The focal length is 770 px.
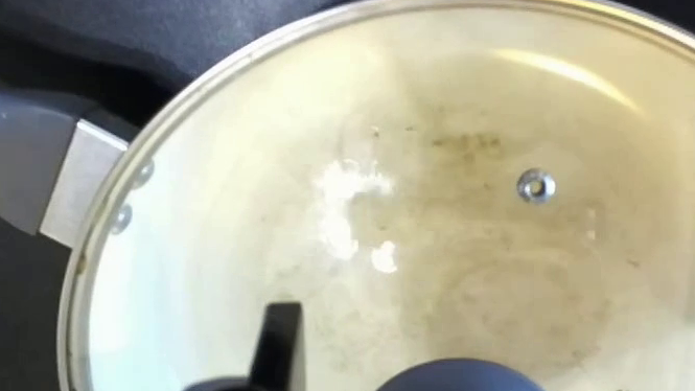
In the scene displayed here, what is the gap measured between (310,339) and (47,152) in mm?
139

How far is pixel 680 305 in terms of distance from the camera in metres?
0.313

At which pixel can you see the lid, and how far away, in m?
(477, 286), 0.319 m

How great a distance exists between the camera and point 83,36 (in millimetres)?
300

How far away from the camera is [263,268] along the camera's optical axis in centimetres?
32.2

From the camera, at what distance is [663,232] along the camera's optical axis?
0.304m

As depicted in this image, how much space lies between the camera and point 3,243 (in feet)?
1.090

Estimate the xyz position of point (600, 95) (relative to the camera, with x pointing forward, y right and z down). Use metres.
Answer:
(0.285, 0.094, -0.037)

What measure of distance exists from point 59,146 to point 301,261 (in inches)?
4.38

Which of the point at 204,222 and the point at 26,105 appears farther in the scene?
the point at 204,222

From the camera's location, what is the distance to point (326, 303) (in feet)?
1.073

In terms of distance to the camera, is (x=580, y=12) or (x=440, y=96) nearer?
(x=580, y=12)

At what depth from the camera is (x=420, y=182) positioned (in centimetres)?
30.7

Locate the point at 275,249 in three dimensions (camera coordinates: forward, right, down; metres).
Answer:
(0.320, -0.030, 0.023)

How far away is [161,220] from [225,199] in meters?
0.038

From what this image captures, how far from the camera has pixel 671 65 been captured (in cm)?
22.5

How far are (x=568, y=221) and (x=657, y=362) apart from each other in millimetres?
78

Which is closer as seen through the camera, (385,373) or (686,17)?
(686,17)
